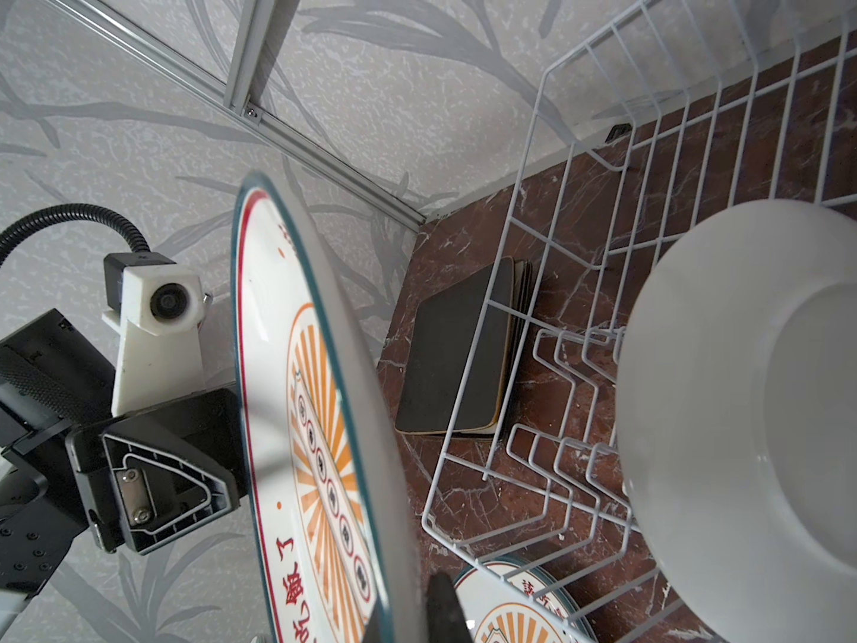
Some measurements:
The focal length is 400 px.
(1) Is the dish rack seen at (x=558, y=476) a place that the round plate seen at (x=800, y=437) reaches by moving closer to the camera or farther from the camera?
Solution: farther
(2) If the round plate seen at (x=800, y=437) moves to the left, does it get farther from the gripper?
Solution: no
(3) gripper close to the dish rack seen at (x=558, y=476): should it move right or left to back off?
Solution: left
